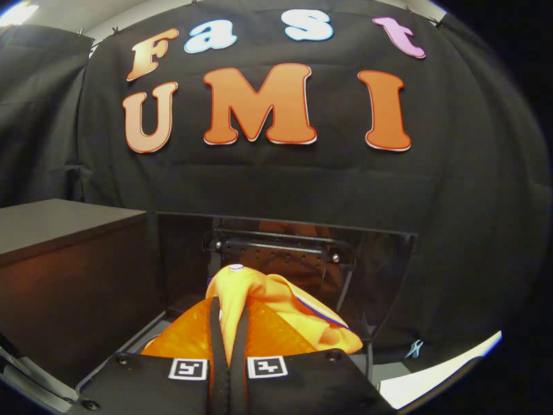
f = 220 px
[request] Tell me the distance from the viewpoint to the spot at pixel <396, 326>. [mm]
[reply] 725 mm
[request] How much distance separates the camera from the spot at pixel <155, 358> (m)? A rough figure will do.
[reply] 0.06 m
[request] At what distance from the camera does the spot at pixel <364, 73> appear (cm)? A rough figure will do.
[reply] 58 cm
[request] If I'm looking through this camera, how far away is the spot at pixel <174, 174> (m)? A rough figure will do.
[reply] 0.80 m
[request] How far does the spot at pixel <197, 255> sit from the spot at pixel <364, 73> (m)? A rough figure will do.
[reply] 0.79 m
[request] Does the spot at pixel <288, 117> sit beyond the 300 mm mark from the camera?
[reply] yes
